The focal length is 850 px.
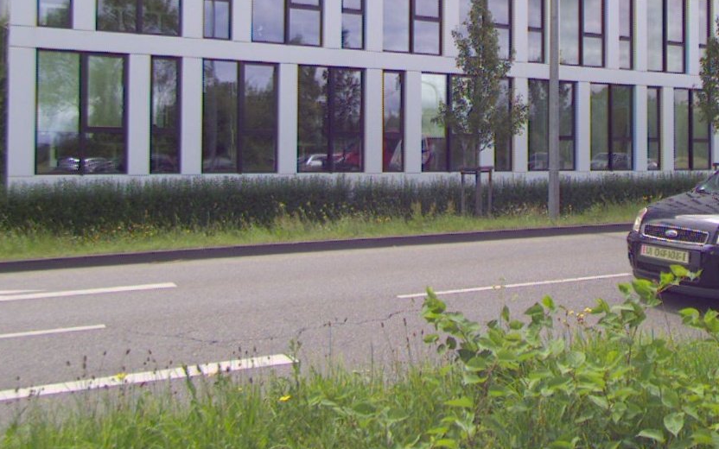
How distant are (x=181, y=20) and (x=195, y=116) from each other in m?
2.50

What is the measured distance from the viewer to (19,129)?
21.3m

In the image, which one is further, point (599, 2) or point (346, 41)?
point (599, 2)

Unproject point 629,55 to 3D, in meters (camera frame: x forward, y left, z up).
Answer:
(29.66, -9.79, 5.85)

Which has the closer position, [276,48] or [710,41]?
[276,48]

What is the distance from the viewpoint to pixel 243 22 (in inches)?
919

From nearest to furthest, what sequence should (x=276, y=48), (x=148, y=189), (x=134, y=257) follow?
(x=134, y=257)
(x=148, y=189)
(x=276, y=48)

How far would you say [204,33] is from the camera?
22968 mm

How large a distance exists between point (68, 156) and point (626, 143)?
18810mm

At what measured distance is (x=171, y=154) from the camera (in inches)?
910

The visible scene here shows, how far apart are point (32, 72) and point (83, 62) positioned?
120 centimetres

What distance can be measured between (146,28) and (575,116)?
47.4ft

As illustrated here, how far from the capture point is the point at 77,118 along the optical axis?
2204 centimetres

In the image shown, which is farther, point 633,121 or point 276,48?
point 633,121

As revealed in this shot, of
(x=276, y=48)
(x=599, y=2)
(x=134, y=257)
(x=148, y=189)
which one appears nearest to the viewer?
(x=134, y=257)

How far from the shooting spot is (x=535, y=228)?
13.4 m

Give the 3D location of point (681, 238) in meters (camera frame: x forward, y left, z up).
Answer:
(8.16, -3.16, -0.14)

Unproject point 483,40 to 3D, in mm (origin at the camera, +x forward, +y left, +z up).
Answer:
(21168, -3168, 4499)

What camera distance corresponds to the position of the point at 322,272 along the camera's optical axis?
9.47 metres

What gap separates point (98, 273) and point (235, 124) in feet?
47.5

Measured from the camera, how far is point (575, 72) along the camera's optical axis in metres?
28.5

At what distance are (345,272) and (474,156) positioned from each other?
13.4m

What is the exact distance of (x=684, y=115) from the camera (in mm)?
31184
